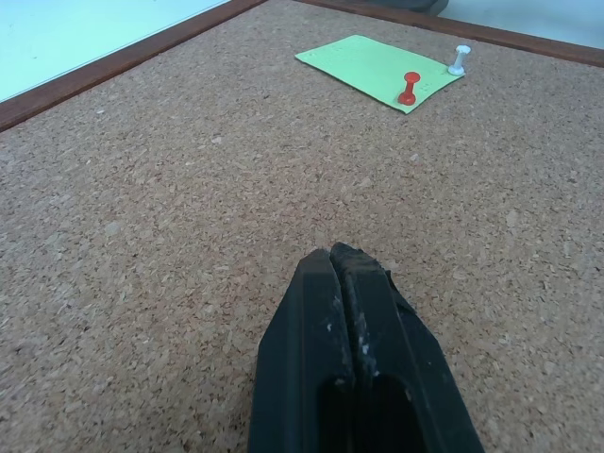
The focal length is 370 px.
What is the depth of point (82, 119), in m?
0.16
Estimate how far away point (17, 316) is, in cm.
9.6
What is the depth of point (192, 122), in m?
0.15
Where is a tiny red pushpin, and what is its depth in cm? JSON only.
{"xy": [409, 87], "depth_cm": 16.3}
